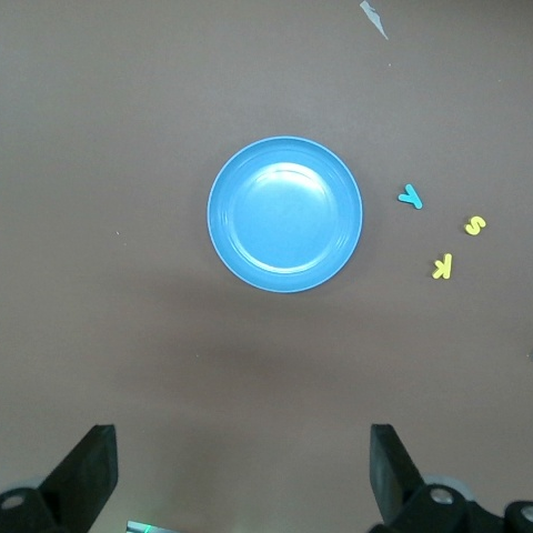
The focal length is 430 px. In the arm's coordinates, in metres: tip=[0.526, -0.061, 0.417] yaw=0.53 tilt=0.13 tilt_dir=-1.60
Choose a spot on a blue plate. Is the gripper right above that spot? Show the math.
Blue plate: pixel (284, 208)
Where the gripper would land: (285, 256)
Error right in the image ≈ -0.001 m
Error up in the image ≈ 0.064 m
Image right, in the arm's axes = (cos(yaw), sin(yaw)) = (cos(0.53), sin(0.53)) = (0.863, 0.506)
Image up, in the arm's axes = (-sin(yaw), cos(yaw)) = (-0.506, 0.863)
Move = error right × image right + error up × image up = -0.001 × (0.863, 0.506) + 0.064 × (-0.506, 0.863) = (-0.033, 0.055) m
Goal = tip + move = (0.526, -0.061) + (-0.033, 0.055) = (0.493, -0.006) m
Length of the move = √((-0.033)² + 0.055²) = 0.064 m
Lined up (within 0.02 m)? 0.064 ≥ 0.02, so no
